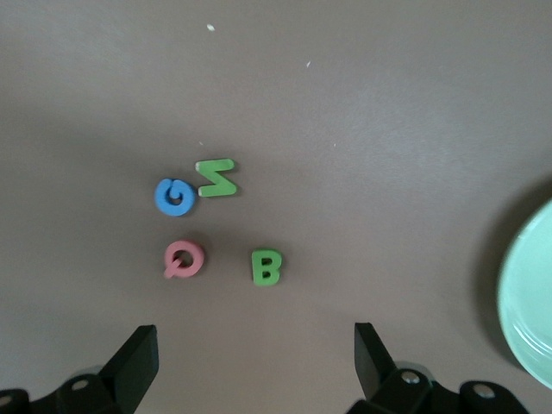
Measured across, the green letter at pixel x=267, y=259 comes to 1 inch.
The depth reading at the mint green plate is 11 inches.
